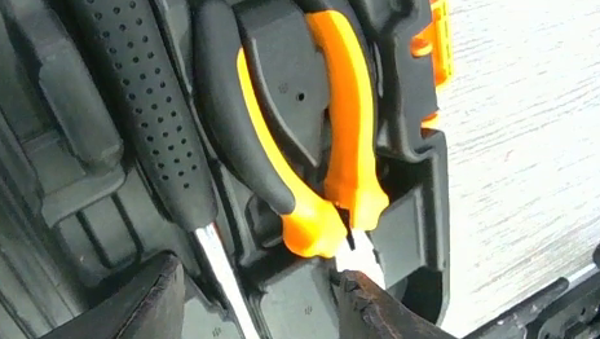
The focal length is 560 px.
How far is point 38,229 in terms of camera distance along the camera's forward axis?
0.140 m

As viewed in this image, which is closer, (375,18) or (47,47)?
(47,47)

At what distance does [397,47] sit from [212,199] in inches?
3.05

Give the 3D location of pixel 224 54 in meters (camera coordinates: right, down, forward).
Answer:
(-0.022, -0.032, 0.160)

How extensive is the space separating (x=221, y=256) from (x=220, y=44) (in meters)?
0.070

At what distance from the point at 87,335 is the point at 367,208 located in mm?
128

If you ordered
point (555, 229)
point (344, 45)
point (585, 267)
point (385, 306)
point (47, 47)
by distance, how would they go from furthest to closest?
point (585, 267) > point (555, 229) > point (344, 45) > point (47, 47) > point (385, 306)

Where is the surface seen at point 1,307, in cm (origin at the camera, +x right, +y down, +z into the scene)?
(-7.7, 3.6, 13.8)

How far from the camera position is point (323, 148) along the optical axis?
20.0cm

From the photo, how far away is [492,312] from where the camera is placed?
13.62 inches

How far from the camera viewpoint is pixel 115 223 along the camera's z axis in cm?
17.8

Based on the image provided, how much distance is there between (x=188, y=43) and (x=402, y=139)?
0.083 m

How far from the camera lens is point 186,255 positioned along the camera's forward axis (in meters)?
0.191

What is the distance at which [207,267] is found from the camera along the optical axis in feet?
0.615

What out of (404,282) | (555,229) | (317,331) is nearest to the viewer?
(317,331)

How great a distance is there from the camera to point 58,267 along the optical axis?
144 millimetres

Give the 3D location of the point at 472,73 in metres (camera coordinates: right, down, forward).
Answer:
(0.079, -0.044, 0.263)

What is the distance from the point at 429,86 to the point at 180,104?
3.57 inches

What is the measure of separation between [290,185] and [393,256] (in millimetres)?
71

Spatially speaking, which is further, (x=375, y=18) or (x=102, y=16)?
(x=375, y=18)

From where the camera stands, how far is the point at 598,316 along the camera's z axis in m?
0.410

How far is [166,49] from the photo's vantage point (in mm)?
160
